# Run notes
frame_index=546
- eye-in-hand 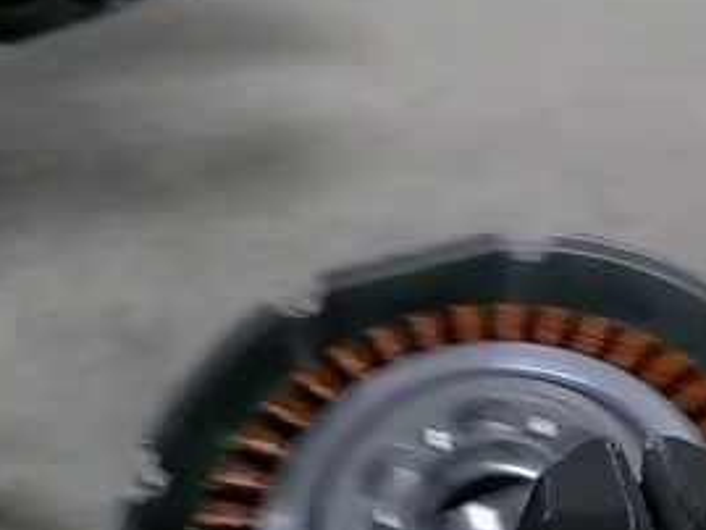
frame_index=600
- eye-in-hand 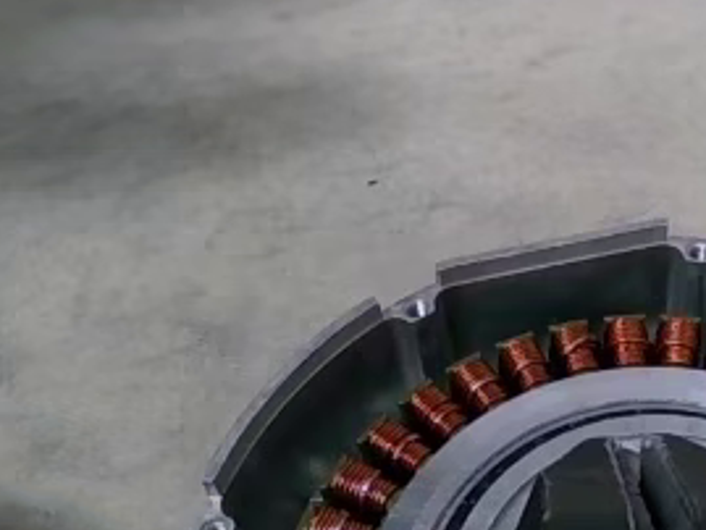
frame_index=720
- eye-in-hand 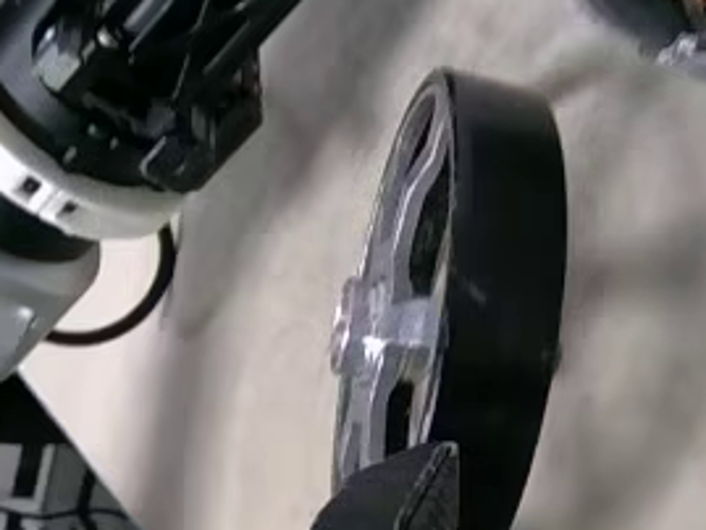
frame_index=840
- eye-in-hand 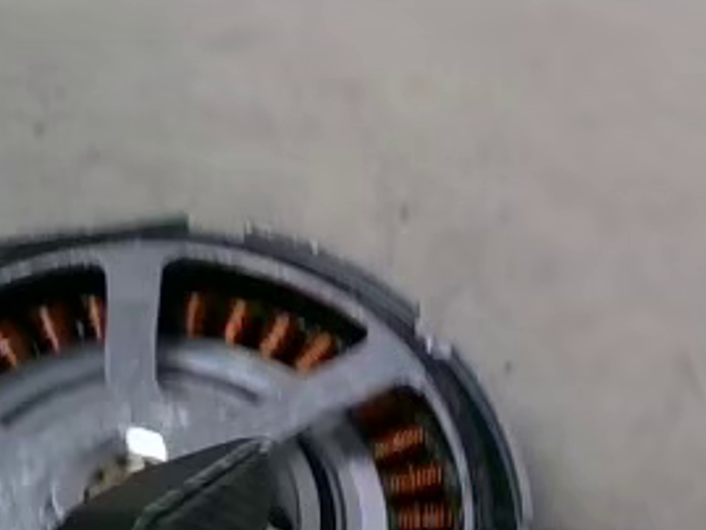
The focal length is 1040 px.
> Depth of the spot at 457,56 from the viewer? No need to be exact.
The camera is 234 millimeters from the spot at 457,56.
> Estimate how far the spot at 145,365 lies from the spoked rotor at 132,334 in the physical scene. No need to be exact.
Looks like 5 millimeters.
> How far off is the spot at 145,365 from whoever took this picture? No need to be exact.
Close to 140 millimeters.
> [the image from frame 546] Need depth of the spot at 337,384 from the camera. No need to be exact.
Maybe 149 millimeters.
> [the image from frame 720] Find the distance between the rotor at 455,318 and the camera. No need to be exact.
Maybe 114 millimeters.
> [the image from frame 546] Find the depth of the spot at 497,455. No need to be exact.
135 millimeters or so.
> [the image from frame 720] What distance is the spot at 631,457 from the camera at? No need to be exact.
150 millimeters from the camera.
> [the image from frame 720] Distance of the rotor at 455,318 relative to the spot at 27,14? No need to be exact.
Just about 147 millimeters.
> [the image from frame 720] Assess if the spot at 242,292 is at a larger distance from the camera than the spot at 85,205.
Yes.
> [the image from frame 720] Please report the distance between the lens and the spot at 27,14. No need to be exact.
It's roughly 226 millimeters from the lens.
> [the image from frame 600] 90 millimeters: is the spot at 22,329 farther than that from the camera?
Yes.
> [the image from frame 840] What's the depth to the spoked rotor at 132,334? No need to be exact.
The camera is 142 millimeters from the spoked rotor at 132,334.
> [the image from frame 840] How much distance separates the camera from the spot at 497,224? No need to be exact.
Somewhere near 201 millimeters.
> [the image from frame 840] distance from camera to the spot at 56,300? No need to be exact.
About 150 millimeters.
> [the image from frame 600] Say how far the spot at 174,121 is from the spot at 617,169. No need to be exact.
roughly 79 millimeters
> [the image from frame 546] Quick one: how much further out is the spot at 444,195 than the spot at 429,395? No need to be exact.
By about 62 millimeters.
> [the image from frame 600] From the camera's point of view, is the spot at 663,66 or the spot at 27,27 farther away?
It's the spot at 27,27.
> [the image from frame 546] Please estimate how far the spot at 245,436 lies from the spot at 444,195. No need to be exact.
The distance is about 79 millimeters.
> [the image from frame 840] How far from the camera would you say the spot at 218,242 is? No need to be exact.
Its depth is about 154 millimeters.
